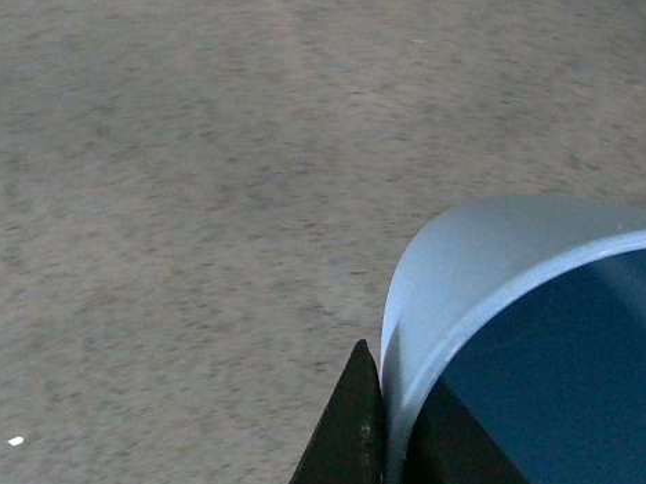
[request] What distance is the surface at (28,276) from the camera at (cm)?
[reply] Approx. 27.2 cm.
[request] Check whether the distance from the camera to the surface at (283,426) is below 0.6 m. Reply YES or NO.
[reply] YES.
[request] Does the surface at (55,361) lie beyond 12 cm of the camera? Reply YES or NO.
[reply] YES.
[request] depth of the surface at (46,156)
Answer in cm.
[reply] Approx. 27.6 cm.
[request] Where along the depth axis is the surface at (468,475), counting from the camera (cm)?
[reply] Approx. 6.7 cm.
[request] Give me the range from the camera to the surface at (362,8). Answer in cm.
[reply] Approx. 28.6 cm.
